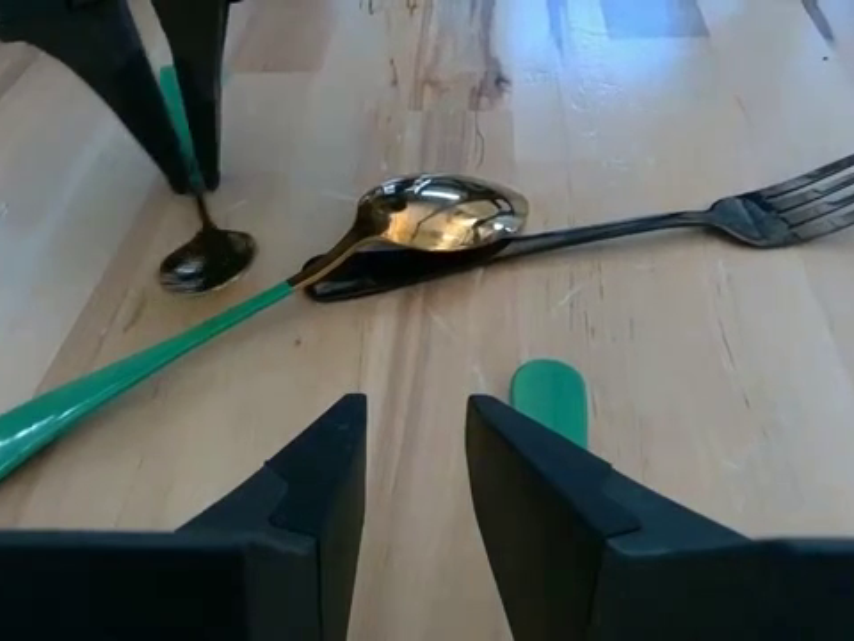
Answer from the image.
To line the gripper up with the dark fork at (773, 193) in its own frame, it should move 13 centimetres right and 3 centimetres up.
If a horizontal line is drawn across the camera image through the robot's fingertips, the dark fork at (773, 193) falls above it.
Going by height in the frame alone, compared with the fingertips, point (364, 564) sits lower.
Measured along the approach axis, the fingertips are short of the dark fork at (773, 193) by 10 centimetres.
